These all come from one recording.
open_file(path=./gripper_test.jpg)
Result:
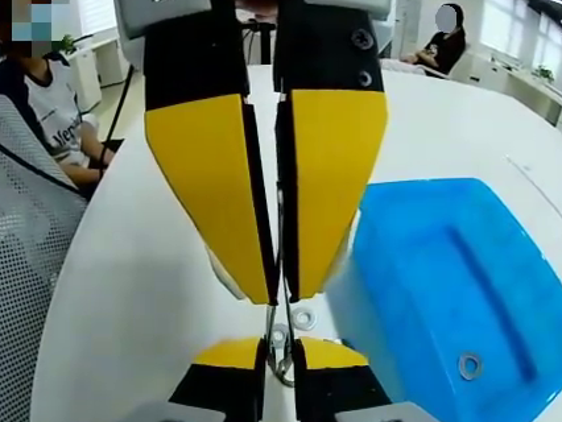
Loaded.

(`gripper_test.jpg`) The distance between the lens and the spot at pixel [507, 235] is 154 millimetres.
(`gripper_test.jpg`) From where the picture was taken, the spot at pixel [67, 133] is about 550 millimetres away.
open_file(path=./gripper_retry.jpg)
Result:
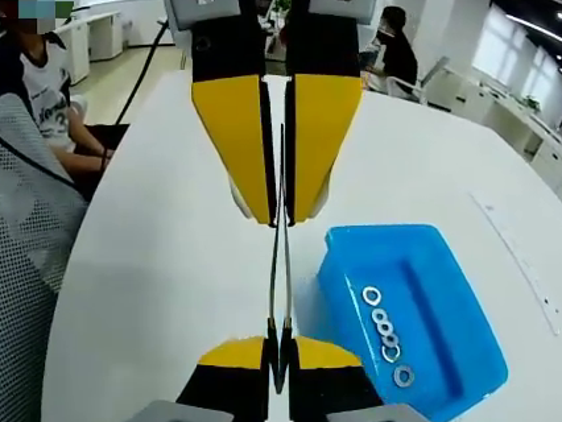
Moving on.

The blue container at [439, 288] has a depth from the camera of 222 millimetres.
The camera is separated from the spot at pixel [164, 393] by 147 millimetres.
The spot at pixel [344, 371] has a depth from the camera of 75 millimetres.
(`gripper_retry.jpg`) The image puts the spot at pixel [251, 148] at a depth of 78 millimetres.
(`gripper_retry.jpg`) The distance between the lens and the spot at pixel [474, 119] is 2373 millimetres.
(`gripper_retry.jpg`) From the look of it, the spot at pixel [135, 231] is 242 millimetres from the camera.
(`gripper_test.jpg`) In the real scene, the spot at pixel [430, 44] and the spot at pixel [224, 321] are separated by 2454 millimetres, point to point.
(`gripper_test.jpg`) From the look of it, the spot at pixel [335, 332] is 152 millimetres from the camera.
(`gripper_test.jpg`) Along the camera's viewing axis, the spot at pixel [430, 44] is 1726 millimetres out.
